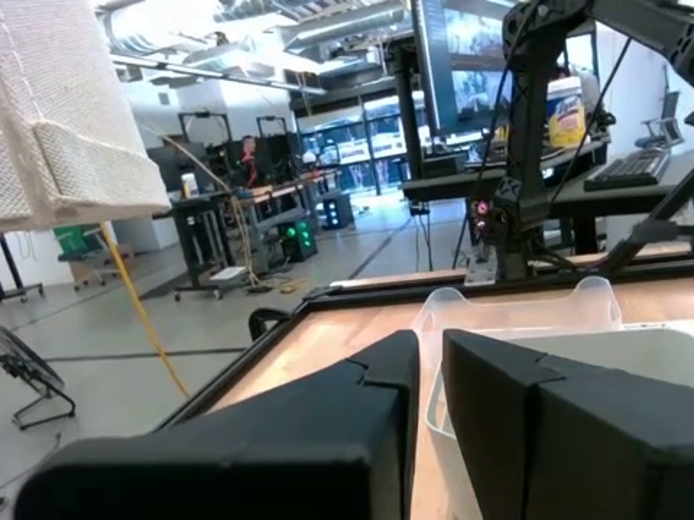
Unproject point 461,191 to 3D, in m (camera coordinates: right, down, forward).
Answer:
(0.327, -0.195, 1.311)

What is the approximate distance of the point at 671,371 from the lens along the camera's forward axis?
0.371m

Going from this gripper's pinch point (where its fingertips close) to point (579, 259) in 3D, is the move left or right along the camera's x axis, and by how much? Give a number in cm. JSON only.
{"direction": "right", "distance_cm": 39.5}

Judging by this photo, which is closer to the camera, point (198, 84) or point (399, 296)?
point (399, 296)

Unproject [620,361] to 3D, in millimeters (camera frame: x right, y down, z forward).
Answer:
(242, 90, 393)

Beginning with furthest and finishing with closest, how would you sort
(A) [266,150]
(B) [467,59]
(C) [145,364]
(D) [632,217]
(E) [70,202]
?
(A) [266,150], (C) [145,364], (B) [467,59], (D) [632,217], (E) [70,202]

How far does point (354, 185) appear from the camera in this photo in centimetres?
479.6

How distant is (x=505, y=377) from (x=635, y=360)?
15.83 inches

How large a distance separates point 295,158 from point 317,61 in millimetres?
1079

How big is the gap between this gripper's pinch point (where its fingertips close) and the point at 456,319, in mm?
591

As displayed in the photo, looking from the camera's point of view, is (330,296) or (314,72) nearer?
(330,296)

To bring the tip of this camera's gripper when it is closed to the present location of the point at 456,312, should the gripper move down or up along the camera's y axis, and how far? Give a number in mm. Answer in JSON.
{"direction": "down", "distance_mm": 58}

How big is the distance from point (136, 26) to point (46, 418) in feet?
11.130

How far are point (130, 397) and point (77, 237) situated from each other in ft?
10.082

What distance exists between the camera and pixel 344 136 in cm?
471.0

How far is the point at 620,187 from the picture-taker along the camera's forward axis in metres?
1.071

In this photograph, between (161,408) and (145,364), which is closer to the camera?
(161,408)

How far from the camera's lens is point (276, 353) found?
0.728m

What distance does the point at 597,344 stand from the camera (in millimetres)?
396

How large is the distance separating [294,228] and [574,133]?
3.028m

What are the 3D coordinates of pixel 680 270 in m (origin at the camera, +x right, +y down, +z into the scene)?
(0.505, 0.016, 0.670)

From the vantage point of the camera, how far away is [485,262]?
83.8 centimetres

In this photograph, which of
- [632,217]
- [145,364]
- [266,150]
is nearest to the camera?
[632,217]

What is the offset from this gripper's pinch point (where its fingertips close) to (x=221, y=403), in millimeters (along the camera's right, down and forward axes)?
(-177, 164, 500)

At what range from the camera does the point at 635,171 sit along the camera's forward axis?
110.5cm

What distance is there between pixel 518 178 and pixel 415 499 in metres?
0.495

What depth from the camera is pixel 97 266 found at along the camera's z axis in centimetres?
508.2
